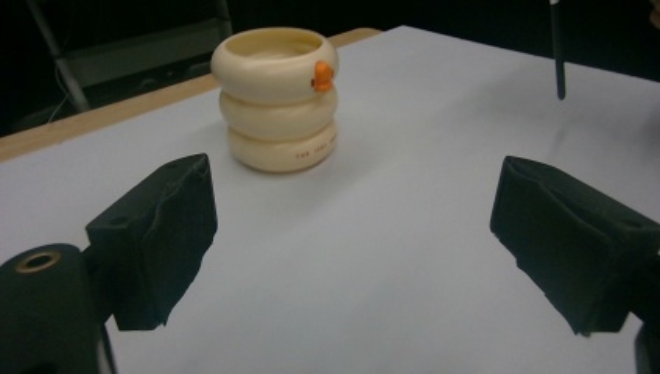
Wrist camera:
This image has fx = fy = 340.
further back: the small orange knob @ (322,75) or pixel (100,83):
pixel (100,83)
pixel (595,298) camera depth (cm):
6.7
the small orange knob @ (322,75) / pixel (100,83) distance (cm):
164.0
measured depth of pixel (615,144) (cm):
34.3
depth at pixel (360,184) (cm):
29.1
depth reading for pixel (567,67) (cm):
50.5
